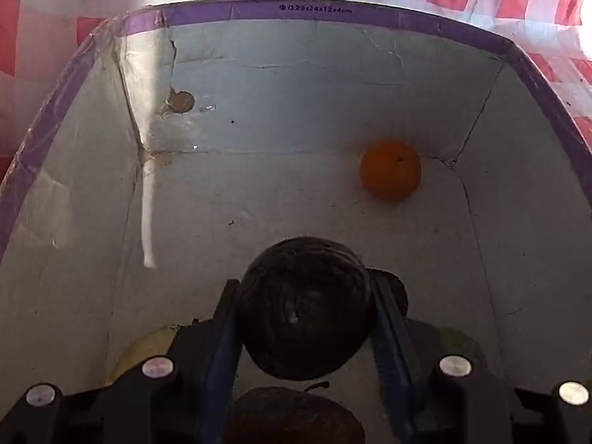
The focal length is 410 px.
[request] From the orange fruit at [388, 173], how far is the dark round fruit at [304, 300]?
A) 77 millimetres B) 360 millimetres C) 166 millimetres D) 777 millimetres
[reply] C
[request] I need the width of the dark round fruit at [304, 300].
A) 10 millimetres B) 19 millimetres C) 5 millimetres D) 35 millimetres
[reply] D
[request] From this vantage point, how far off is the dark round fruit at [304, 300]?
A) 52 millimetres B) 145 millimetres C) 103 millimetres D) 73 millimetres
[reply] C
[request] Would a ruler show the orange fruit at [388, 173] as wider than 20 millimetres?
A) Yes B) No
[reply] A
